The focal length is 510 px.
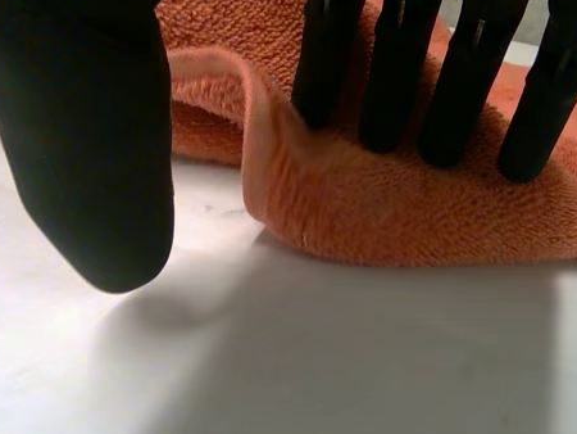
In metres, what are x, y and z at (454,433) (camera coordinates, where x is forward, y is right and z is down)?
(0.104, 0.036, 0.047)

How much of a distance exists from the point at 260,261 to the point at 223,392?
0.046 meters

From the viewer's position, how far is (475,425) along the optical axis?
0.348 ft

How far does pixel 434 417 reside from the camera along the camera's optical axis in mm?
110

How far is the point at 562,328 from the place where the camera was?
135 millimetres

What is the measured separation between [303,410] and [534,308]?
77 mm

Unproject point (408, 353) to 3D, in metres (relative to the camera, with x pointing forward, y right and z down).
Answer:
(0.125, 0.030, 0.035)

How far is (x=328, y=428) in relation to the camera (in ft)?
0.342

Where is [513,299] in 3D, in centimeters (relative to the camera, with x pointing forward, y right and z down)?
(14.3, 6.6, 2.4)

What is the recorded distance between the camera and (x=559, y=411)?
11.0 cm

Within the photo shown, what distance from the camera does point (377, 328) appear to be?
0.131m

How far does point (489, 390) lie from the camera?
0.116 m

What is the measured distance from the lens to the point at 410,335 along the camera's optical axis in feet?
0.425

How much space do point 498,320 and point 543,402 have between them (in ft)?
0.088

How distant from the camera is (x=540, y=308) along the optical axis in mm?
141
